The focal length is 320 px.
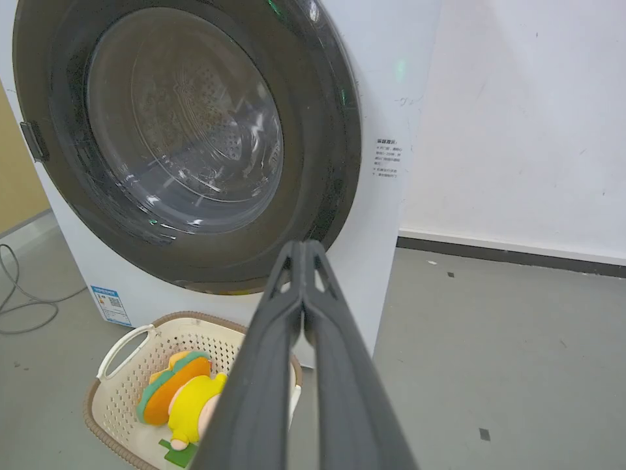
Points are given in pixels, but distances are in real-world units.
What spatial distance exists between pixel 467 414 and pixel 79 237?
0.810 m

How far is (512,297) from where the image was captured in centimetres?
87.7

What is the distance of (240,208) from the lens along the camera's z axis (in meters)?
0.501

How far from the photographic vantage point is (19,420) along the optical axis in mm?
556

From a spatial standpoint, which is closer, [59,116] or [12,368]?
[59,116]

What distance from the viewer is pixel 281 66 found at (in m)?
0.332

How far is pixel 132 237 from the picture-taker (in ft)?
1.681

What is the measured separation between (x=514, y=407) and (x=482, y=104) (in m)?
0.671

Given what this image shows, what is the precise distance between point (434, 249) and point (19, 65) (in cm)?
103.5

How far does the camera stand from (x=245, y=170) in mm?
481

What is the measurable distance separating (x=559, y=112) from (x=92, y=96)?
96.9 centimetres

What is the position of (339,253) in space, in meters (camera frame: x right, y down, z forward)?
(0.039, 0.027, 0.475)

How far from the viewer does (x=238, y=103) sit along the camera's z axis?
43.0 centimetres

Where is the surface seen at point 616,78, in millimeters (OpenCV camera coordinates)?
(681, -350, 709)

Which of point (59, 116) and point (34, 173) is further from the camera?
point (34, 173)

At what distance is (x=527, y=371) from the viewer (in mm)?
687

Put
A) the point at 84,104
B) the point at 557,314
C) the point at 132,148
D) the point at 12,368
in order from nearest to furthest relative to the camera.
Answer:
the point at 84,104
the point at 132,148
the point at 12,368
the point at 557,314

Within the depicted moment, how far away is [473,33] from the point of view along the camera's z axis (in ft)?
2.355

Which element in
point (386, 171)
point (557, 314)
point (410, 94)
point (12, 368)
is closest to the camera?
point (410, 94)

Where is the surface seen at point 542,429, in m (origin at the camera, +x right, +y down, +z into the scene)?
(0.419, 0.355, 0.586)

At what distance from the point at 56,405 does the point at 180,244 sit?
0.441 metres

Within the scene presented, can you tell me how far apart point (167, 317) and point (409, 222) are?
0.727 metres

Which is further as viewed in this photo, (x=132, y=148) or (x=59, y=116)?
(x=132, y=148)
